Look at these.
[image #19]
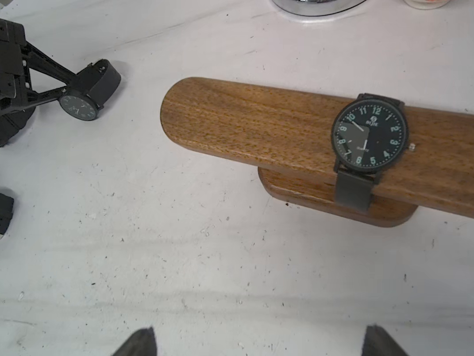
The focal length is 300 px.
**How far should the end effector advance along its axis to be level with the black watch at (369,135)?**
96 mm

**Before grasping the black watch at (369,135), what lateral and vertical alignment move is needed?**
62 mm to the right, 33 mm up

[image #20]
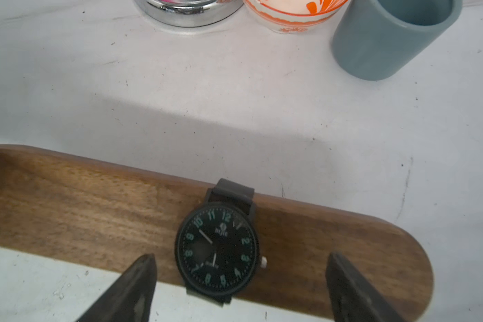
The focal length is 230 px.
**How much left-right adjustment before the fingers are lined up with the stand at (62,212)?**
94 mm to the left

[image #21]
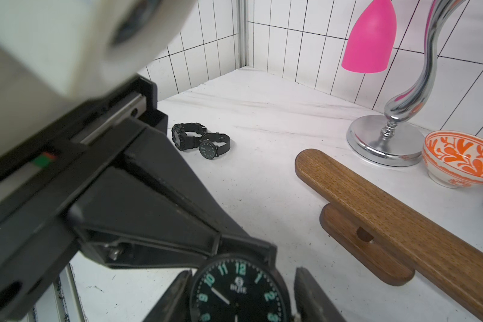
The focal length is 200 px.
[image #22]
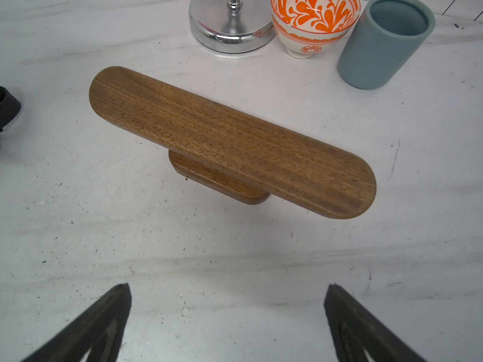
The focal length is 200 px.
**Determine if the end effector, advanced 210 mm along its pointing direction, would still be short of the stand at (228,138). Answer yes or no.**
no

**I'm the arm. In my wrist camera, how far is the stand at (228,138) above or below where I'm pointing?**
42 mm up

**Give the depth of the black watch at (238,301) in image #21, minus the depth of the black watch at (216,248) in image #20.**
-41 mm

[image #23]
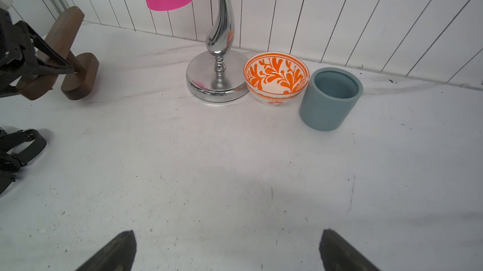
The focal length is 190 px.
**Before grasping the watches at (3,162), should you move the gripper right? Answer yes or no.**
no

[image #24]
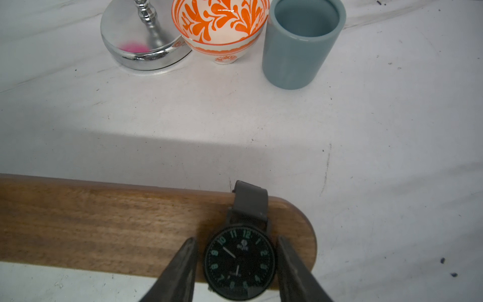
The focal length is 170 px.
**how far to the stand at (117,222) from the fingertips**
74 mm

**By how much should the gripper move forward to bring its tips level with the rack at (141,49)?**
203 mm

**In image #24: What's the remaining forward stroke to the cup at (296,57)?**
138 mm

